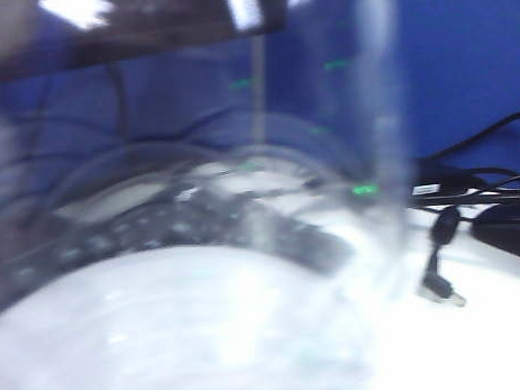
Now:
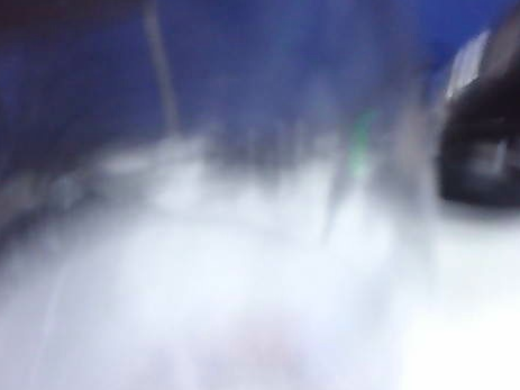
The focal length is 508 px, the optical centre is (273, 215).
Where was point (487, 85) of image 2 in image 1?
moved
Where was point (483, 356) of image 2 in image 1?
out of view
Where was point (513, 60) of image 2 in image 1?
moved
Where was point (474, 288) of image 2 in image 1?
out of view
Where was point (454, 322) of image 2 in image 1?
out of view
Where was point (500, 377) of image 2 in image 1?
out of view
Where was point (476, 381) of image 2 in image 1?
out of view
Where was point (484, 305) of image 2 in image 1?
out of view
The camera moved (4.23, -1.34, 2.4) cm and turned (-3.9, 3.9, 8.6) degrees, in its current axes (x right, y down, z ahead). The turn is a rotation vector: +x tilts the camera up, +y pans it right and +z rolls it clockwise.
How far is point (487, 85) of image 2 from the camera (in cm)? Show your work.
In image 1: it moved, so can't triangulate
Depth ≈ 11.2 cm
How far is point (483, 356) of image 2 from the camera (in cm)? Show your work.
In image 1: out of view, so can't triangulate
Depth ≈ 22.4 cm
